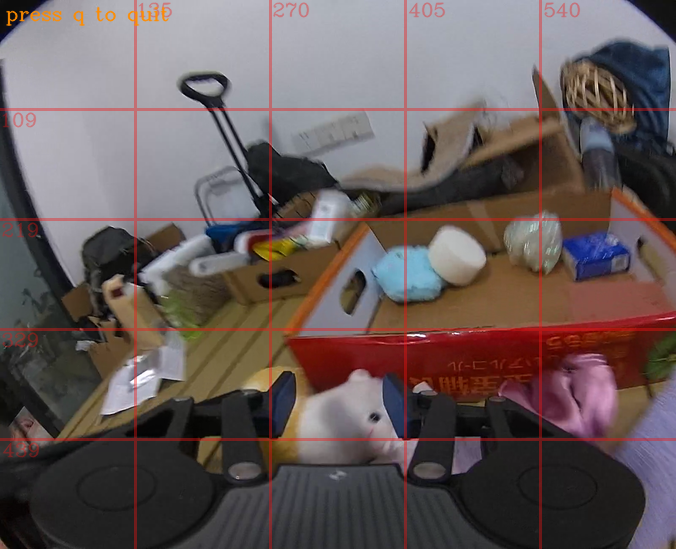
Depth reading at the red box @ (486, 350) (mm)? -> 169
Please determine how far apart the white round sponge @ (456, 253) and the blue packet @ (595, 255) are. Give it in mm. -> 151
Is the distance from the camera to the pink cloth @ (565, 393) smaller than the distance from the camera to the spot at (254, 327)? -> yes
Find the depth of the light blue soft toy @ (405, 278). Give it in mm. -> 320
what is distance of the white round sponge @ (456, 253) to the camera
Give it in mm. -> 302
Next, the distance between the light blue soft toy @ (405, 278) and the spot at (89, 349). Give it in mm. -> 1519
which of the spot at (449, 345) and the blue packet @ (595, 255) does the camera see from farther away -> blue packet @ (595, 255)
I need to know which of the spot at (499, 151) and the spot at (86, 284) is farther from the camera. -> spot at (86, 284)
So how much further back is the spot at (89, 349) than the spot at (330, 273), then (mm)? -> 839
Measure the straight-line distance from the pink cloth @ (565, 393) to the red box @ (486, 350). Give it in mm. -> 57
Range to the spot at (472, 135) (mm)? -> 447
